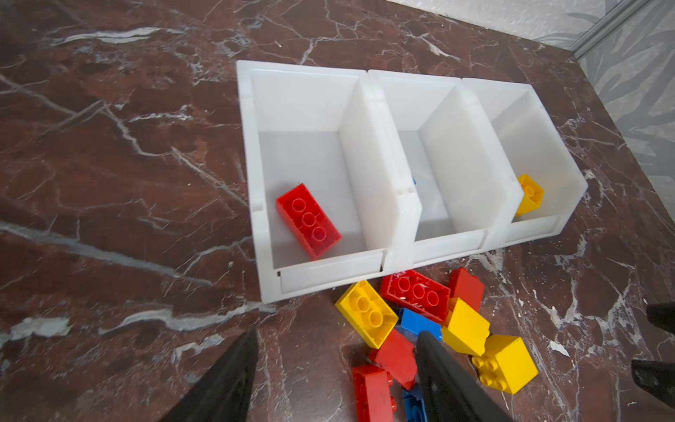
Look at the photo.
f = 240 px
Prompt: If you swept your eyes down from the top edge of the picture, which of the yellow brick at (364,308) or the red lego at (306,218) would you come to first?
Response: the red lego

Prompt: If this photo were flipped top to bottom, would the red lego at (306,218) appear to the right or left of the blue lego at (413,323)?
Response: left

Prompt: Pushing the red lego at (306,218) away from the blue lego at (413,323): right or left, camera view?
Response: left

